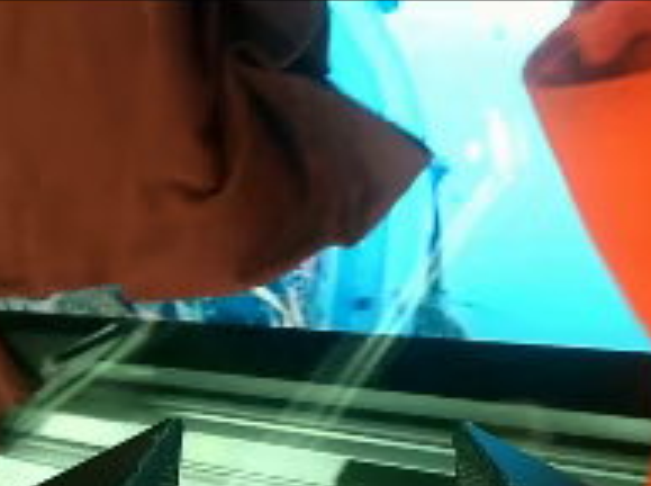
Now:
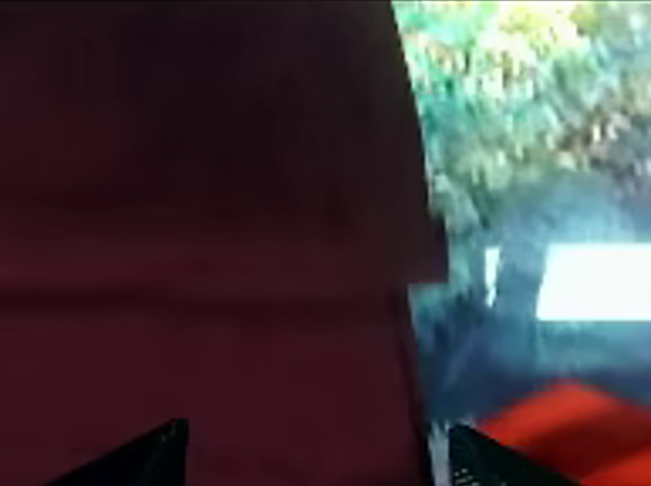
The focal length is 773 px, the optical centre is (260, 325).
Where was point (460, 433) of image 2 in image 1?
on the gripper
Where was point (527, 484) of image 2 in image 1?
on the gripper
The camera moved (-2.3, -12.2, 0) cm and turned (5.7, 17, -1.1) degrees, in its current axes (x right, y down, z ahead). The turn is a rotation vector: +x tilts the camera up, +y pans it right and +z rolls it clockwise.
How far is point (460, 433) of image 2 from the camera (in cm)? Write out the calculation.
Match in image 1: it moves with the camera, so can't triangulate
Estimated depth: about 15.6 cm
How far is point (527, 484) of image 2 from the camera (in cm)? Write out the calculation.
Match in image 1: it moves with the camera, so can't triangulate
Estimated depth: about 12.7 cm
